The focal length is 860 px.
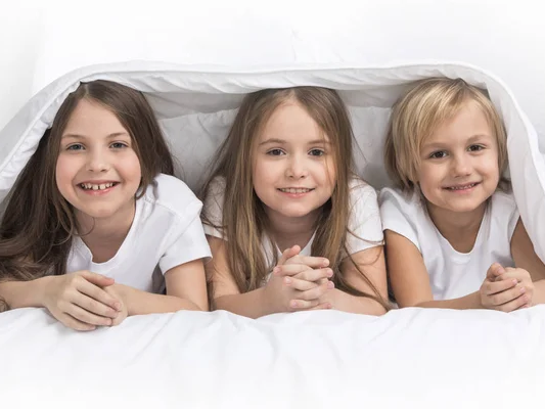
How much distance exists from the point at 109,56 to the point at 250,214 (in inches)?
25.0

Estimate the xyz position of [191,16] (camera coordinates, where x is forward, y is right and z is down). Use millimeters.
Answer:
(2021, -191, -443)

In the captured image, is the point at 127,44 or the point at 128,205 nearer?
the point at 128,205

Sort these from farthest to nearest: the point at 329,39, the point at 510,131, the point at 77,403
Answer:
1. the point at 329,39
2. the point at 510,131
3. the point at 77,403

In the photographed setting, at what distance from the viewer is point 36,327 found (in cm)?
116

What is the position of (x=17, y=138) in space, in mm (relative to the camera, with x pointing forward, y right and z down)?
(1406, -419, -109)

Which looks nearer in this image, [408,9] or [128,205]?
[128,205]

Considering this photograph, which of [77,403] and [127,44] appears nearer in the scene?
[77,403]

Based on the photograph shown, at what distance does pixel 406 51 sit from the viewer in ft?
6.41

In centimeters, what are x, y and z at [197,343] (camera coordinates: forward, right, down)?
(111, -10, 18)

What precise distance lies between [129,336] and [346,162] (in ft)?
1.82

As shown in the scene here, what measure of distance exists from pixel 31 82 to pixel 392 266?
1.04 meters

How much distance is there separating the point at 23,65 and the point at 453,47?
3.40ft

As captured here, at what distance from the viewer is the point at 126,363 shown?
42.5 inches

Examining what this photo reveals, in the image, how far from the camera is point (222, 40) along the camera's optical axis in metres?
1.99

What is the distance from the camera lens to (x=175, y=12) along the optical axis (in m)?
2.02

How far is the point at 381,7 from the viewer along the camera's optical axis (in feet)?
6.57

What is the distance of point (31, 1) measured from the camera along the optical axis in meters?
2.13

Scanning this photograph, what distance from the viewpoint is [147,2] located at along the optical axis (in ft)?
6.67

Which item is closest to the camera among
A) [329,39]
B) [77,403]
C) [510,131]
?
[77,403]

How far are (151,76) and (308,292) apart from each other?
48 centimetres

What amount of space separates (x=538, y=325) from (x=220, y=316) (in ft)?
1.41

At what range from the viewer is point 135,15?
201 cm
